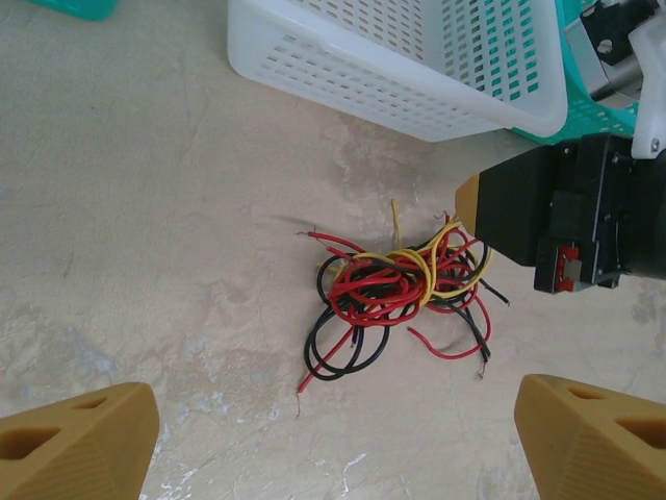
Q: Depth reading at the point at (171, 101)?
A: I'd estimate 263 mm.
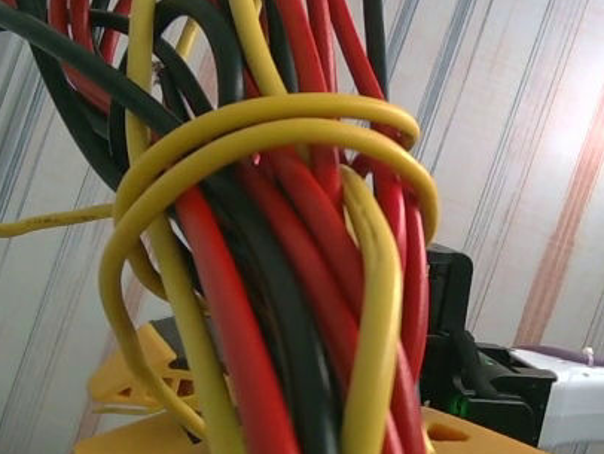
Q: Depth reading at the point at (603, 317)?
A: I'd estimate 744 mm.
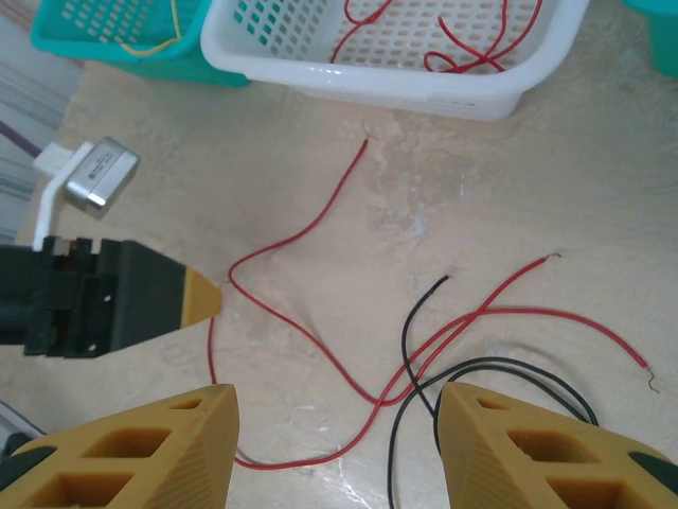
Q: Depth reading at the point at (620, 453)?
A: I'd estimate 63 mm.
